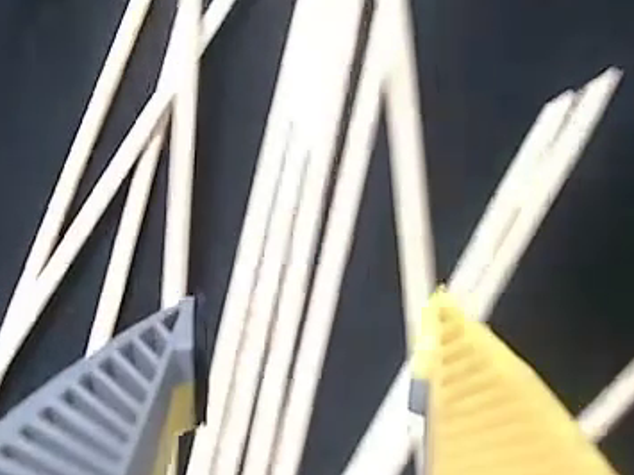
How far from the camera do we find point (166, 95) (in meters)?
0.234

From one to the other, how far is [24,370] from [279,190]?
91mm

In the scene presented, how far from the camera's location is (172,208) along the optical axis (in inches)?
9.15

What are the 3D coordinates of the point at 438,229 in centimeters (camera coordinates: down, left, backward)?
(-0.2, -3.4, -23.3)

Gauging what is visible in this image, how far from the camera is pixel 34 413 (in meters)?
0.101

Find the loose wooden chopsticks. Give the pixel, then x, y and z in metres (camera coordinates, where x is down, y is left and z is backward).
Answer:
[317, 138], at (-0.028, 0.000, -0.229)

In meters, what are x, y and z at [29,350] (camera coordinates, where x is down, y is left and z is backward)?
(0.033, 0.084, -0.232)

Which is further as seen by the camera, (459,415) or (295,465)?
(295,465)

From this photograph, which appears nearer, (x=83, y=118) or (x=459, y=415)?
(x=459, y=415)

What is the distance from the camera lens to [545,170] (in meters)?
0.234

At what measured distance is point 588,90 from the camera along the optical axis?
0.775 ft

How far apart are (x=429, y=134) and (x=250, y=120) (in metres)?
0.051

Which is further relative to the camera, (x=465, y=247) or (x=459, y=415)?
(x=465, y=247)

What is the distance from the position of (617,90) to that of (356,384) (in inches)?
4.36

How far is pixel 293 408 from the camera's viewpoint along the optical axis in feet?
0.752

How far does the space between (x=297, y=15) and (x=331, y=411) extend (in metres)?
0.114

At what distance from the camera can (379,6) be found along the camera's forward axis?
236mm

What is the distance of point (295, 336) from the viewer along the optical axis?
9.07 inches
